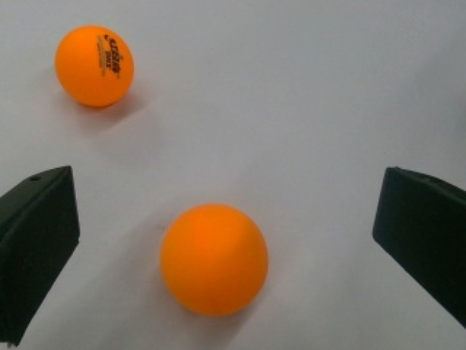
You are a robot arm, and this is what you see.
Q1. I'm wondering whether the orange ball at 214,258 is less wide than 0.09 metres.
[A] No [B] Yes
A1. [B] Yes

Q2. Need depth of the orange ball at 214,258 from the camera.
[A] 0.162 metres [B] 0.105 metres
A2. [B] 0.105 metres

